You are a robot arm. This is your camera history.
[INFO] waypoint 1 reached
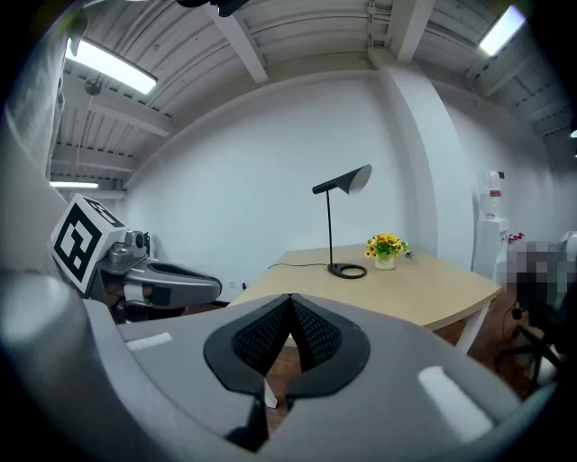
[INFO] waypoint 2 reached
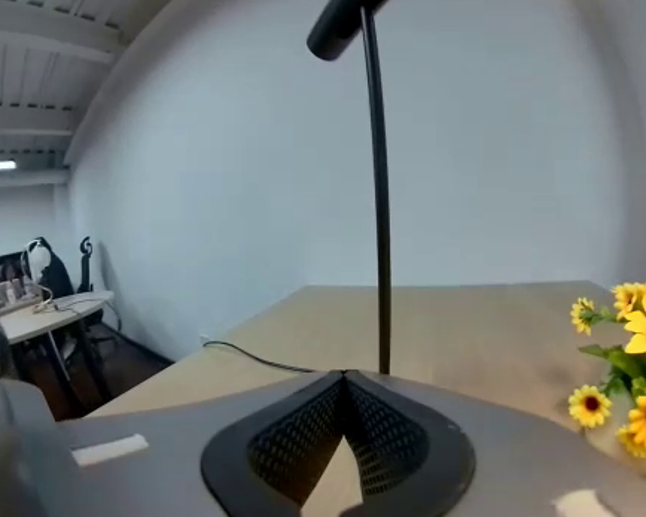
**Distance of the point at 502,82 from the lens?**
0.439 meters

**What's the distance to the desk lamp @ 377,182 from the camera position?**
0.168 meters

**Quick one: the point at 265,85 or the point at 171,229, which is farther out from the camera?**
the point at 171,229

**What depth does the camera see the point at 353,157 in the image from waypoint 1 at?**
1.068 meters

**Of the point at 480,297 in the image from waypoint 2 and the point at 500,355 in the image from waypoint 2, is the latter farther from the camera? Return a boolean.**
false

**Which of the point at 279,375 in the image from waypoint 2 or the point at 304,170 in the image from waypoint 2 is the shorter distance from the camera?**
the point at 279,375 in the image from waypoint 2

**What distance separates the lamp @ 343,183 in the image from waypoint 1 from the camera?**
0.527 meters

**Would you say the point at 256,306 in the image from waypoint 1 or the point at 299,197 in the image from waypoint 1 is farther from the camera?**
the point at 299,197 in the image from waypoint 1

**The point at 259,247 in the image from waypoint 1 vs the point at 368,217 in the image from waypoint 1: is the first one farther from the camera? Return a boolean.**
true

